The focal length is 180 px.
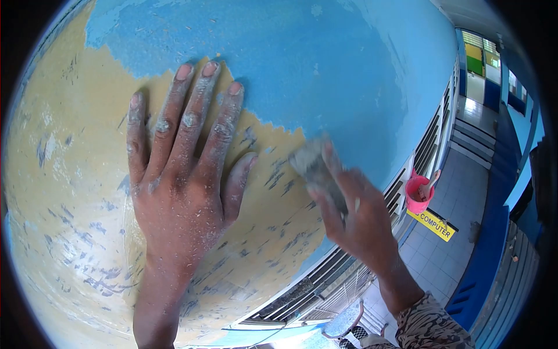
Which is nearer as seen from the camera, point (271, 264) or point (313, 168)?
point (313, 168)

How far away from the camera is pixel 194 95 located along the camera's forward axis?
0.380 feet

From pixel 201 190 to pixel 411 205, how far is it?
31.68 inches

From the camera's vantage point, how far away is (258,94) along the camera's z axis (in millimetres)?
160

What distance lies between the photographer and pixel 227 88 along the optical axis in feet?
0.457

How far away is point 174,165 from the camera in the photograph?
0.115 m

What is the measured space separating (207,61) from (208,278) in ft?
0.916

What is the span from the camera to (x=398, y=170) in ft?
1.549

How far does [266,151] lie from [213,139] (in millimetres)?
74

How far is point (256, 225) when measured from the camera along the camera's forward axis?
0.238 meters

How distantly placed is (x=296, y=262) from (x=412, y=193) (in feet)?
2.230

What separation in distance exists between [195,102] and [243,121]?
0.057 meters

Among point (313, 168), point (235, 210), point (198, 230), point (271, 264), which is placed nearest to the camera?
point (198, 230)

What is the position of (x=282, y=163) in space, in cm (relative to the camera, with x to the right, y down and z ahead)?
(0.7, -2.2, 21.4)

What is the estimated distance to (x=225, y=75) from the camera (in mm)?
134

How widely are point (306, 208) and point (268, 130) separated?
147 millimetres

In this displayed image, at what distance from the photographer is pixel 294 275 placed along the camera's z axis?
0.375m

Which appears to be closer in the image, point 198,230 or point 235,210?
point 198,230

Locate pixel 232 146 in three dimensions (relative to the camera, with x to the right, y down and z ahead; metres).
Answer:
(-0.043, -0.035, 0.172)

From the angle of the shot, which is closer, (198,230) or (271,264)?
(198,230)

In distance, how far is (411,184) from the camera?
0.630 meters

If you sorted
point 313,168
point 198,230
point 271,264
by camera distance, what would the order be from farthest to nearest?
point 271,264
point 313,168
point 198,230

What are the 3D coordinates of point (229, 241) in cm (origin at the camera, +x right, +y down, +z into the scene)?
(-6.2, 7.8, 22.2)
